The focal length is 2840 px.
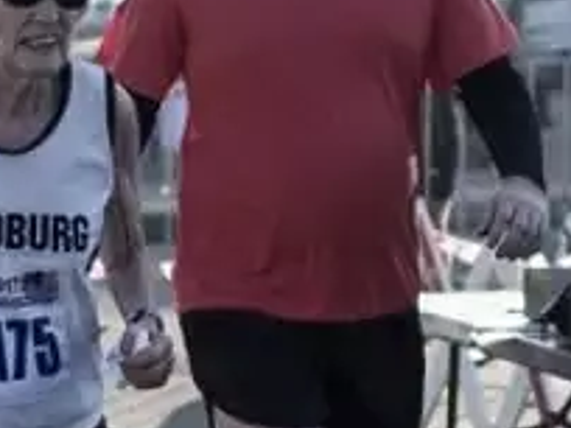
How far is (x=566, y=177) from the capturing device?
16.8 m

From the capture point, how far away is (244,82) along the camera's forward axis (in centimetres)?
520

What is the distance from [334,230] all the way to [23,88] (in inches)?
26.9

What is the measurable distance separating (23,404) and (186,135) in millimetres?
863

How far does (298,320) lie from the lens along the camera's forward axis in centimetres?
521

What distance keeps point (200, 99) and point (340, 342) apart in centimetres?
52

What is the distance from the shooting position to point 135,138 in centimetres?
504

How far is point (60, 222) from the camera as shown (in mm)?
4853

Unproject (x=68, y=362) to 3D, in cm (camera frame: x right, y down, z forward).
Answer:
(-37, 25, 483)

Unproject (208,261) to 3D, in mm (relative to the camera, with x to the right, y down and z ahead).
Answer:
(-143, 89, 5295)

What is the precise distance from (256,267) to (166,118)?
8556 mm

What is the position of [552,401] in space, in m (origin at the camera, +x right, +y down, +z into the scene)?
(0.86, 0.60, 9.13)

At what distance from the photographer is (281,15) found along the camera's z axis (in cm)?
517

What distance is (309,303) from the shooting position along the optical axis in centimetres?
522

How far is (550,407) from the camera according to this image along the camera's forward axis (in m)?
8.79

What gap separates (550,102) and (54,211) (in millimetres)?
13754

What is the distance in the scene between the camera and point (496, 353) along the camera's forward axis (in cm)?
691

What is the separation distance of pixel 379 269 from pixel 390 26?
1.47 ft
